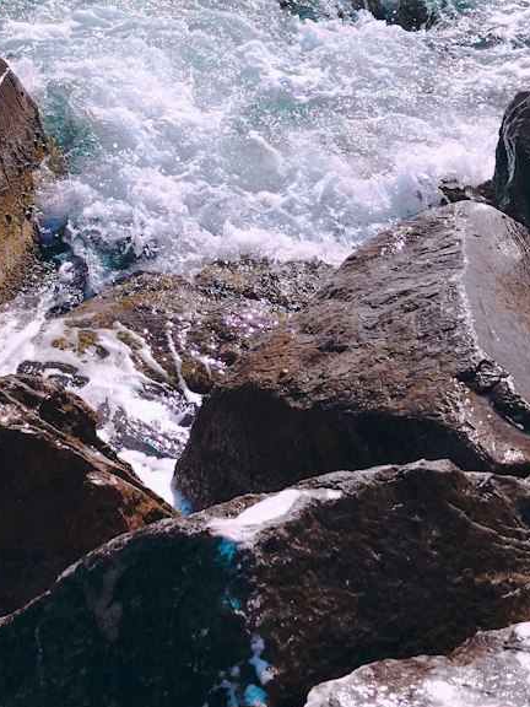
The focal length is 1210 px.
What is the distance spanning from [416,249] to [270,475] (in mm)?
1194

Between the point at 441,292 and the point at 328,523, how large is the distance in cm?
164

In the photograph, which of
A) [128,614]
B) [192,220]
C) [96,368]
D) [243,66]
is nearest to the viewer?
[128,614]

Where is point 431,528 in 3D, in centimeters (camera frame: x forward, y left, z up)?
(317, -42, -44)

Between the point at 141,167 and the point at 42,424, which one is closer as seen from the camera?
the point at 42,424

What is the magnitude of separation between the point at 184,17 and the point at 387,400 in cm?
561

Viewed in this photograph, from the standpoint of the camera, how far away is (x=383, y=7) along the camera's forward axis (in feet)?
30.0

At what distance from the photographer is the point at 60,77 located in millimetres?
8050

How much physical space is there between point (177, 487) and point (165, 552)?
193 cm

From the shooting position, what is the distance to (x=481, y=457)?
382 cm

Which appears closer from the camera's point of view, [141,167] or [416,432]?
[416,432]

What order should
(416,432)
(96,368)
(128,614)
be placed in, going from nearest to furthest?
(128,614)
(416,432)
(96,368)

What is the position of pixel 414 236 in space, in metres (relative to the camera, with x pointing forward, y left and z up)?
(5.04, -0.62, 0.49)

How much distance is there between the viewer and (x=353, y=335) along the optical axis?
450 cm

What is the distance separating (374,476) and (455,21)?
21.6ft

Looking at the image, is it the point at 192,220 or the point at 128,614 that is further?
the point at 192,220

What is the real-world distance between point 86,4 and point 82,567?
22.3 feet

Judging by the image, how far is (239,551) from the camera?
9.54 feet

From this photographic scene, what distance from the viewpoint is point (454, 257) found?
186 inches

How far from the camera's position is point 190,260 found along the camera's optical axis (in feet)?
21.8

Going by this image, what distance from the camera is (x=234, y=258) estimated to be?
6.68 metres

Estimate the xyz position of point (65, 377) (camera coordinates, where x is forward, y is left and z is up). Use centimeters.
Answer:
(558, 92, -11)

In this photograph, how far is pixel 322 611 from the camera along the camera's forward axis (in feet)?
9.50
